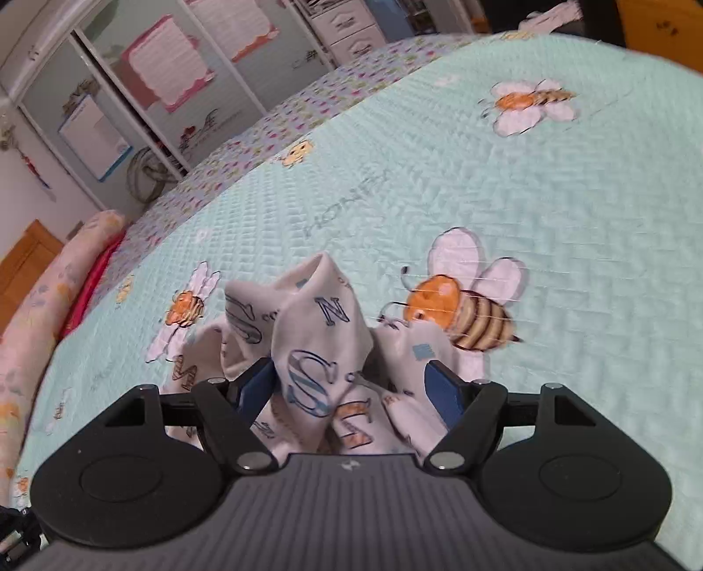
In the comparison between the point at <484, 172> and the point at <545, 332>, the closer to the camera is the point at <545, 332>.
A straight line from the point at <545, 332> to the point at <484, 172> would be 0.20 metres long.
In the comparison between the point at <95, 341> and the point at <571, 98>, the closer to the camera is the point at <571, 98>.
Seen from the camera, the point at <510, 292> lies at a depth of 0.21 metres.
